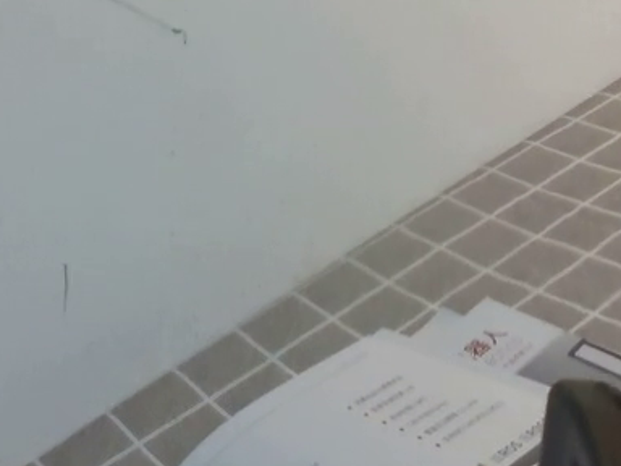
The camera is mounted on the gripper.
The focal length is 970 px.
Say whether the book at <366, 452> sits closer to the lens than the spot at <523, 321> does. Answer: Yes
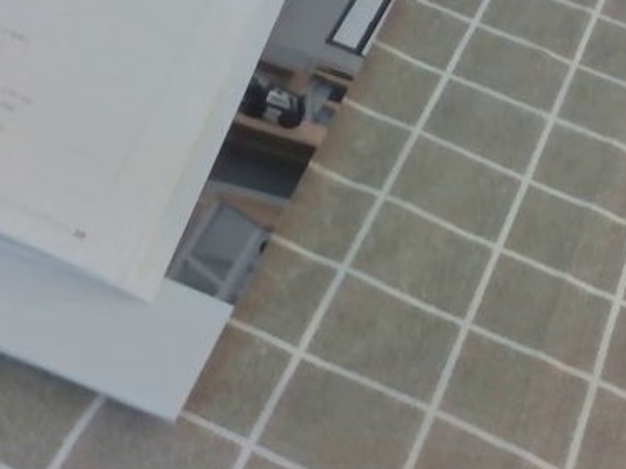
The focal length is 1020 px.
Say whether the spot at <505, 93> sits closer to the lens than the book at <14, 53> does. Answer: No
